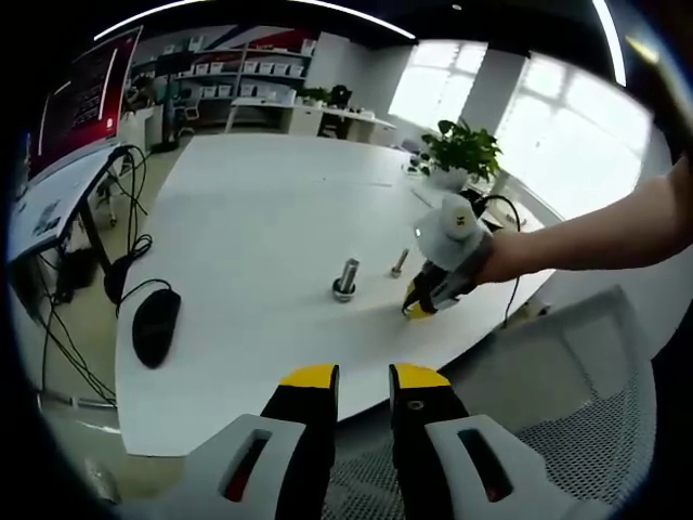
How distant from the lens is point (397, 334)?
0.329 m

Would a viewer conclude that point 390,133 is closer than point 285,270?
No

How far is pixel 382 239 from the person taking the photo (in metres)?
0.502

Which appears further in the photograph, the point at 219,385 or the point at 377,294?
the point at 377,294

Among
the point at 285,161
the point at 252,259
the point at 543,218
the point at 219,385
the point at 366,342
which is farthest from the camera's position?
the point at 543,218

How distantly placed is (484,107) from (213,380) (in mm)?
3591

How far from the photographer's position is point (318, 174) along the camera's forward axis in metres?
0.680

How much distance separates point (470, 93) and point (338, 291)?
359.1 centimetres

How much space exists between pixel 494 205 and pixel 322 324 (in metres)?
1.262

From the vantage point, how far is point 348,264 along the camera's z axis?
31.4 centimetres

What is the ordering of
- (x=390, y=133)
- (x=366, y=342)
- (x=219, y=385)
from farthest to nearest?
1. (x=390, y=133)
2. (x=366, y=342)
3. (x=219, y=385)

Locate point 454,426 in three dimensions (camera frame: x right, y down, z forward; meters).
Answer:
(0.030, 0.053, 0.057)

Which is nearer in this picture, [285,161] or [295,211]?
[295,211]

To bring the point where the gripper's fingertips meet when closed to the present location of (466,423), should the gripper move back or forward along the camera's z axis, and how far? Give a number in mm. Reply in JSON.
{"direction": "back", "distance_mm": 67}

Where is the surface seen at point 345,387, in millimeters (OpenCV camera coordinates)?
(-18, 148, 247)

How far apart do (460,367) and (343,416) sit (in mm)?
212

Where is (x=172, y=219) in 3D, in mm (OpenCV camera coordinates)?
(-394, -93, 352)

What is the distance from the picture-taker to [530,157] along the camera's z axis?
201.0cm

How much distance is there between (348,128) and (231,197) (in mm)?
3598

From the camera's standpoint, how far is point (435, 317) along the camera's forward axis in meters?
0.375

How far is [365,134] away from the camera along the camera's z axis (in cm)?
318.1

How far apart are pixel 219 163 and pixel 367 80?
5258 mm

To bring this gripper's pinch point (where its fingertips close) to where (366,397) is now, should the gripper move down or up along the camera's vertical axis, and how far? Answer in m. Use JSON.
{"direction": "down", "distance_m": 0.110}

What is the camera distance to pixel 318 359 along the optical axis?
266 mm

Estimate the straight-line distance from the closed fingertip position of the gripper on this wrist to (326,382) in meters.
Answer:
0.039

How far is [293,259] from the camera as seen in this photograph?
0.379 metres

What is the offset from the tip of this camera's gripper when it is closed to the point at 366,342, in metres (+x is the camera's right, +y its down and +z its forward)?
(0.010, 0.058, 0.178)
